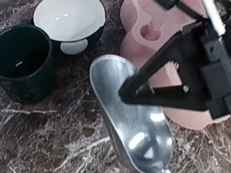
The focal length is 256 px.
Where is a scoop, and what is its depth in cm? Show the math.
Location: (135, 125)
Endpoints: (115, 149), (170, 130)
Size in the image = √((170 − 115)² + (149 − 130)²) = 58 px
Actual size ≈ 5.5 cm
Depth = focal length × actual size / size in the image = 256 × 5.5 / 58 = 24.3 cm
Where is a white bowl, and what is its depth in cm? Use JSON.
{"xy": [69, 17], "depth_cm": 40.5}
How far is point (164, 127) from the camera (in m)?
0.24
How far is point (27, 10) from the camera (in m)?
0.43
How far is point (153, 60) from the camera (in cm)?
20.7
